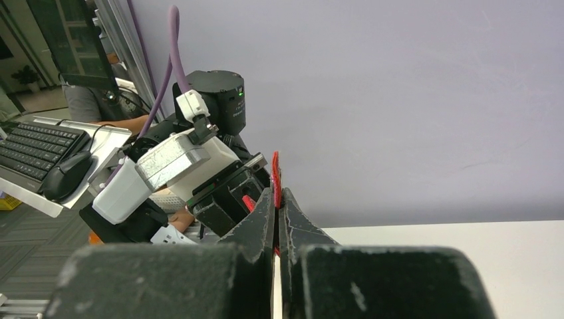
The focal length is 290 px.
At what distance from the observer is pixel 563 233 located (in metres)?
0.630

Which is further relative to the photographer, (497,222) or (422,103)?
(497,222)

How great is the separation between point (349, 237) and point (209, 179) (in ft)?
1.890

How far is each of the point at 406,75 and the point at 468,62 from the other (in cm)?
11.0

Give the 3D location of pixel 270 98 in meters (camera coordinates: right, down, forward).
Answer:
(-0.023, -0.139, 0.638)

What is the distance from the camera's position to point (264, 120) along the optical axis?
672mm

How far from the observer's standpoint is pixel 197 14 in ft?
1.845

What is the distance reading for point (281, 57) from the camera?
0.584m

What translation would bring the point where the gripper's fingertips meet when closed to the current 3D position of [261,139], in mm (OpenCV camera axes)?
(-44, -69, 554)

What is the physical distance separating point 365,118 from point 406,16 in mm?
208

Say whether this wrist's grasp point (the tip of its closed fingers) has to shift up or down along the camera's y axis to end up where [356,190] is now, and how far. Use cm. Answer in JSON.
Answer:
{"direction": "down", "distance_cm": 6.1}

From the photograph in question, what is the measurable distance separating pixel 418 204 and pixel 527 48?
0.398 m

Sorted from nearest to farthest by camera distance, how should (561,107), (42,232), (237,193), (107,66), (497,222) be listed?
(237,193)
(107,66)
(561,107)
(497,222)
(42,232)

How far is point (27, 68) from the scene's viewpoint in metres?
4.099

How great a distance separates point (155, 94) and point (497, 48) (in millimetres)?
707

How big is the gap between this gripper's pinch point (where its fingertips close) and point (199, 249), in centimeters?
11.6

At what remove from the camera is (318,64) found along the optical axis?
0.581 meters

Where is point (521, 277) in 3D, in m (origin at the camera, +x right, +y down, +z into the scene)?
(0.482, 0.234, 0.570)

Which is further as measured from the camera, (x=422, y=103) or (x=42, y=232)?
(x=42, y=232)

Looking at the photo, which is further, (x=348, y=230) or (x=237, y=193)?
(x=348, y=230)

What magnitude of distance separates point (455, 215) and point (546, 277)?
0.696 ft

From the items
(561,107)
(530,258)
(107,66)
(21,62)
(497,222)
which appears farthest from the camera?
(21,62)

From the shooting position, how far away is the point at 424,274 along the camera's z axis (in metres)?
0.032

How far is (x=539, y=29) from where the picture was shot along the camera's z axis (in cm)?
49.2

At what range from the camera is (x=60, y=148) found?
579mm

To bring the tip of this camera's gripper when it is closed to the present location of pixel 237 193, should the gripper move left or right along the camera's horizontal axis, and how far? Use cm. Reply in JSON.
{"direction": "left", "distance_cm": 3.2}

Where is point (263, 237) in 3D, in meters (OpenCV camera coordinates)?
(-0.005, 0.022, 0.084)
